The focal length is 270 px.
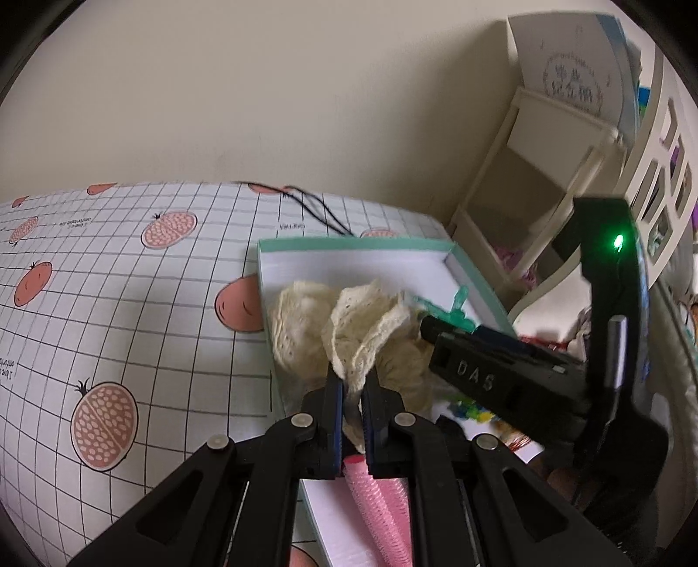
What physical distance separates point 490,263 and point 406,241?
0.180 meters

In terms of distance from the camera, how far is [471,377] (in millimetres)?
99

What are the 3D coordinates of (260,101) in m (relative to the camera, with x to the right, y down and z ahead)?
(-0.128, -0.289, 0.298)

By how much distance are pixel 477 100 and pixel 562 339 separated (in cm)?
40.5

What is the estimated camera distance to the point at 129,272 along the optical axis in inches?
7.54

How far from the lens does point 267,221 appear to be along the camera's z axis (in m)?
0.287

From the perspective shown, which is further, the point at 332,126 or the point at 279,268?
the point at 332,126

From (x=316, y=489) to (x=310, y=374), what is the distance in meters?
0.077

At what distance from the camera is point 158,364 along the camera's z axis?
15.5 cm

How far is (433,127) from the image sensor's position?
35.6 cm

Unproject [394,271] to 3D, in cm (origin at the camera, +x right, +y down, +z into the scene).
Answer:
(5.0, -3.0, 28.2)

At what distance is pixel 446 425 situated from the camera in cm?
15.9

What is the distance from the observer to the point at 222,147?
1.113 feet

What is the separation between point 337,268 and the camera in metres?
0.259

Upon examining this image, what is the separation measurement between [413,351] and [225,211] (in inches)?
10.36

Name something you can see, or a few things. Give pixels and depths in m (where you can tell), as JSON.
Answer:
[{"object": "pink roller", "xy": [379, 501], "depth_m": 0.105}, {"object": "counter", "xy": [130, 305], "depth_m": 0.173}, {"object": "box", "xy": [349, 249], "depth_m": 0.264}, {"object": "cream lace", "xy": [349, 331]}]

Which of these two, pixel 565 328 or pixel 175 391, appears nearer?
pixel 175 391

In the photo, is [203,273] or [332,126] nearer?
[203,273]
